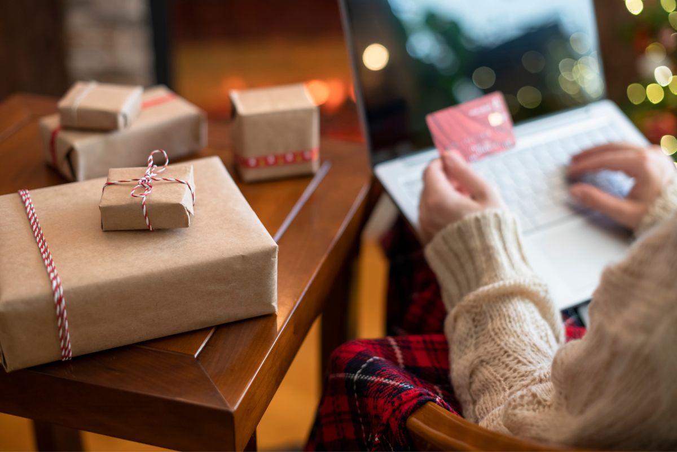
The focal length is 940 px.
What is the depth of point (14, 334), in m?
0.726
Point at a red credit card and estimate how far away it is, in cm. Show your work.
Pixel: (473, 127)
Opposite edges: (430, 131), (511, 123)
Apparent size = sqrt((511 - 430)^2 + (131 - 123)^2) = 81 px
True size: about 8.7 cm
Depth = focal length * true size / apparent size = 940 * 8.7 / 81 = 101.0 cm
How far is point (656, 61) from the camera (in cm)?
137.4
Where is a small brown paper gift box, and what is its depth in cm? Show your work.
Pixel: (128, 142)
Opposite edges: (46, 158), (206, 118)
Apparent size = sqrt((206 - 46)^2 + (158 - 118)^2) = 165 px
True size: about 16.7 cm
Depth = focal length * true size / apparent size = 940 * 16.7 / 165 = 95.1 cm
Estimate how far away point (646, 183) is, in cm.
100.3
